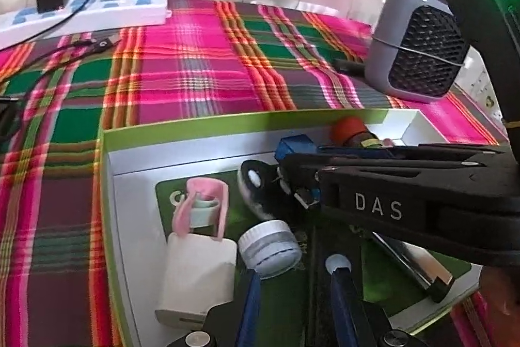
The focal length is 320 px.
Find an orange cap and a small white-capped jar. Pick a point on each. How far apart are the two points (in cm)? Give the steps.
Orange cap: at (352, 131), depth ≈ 20.8 cm
Small white-capped jar: at (269, 248), depth ≈ 14.4 cm
Difference in the image plane ≈ 8.4 cm
Depth difference = 20.8 - 14.4 = 6.4 cm
Total distance = √(difference in the image plane² + depth difference²) = √(8.4² + 6.4²) = 10.6 cm
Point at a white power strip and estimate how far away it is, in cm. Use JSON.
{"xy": [76, 17], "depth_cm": 25.8}
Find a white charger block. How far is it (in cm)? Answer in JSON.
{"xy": [201, 279], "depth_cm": 12.5}
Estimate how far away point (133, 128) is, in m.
0.15
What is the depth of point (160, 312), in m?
0.11
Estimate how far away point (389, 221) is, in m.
0.09
